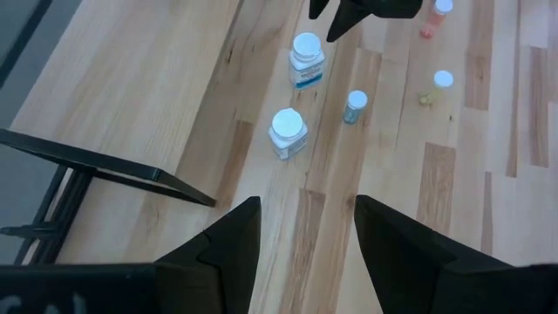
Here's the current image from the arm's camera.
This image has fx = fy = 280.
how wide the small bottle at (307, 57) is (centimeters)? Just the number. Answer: 5
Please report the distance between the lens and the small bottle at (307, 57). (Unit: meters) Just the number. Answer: 0.40
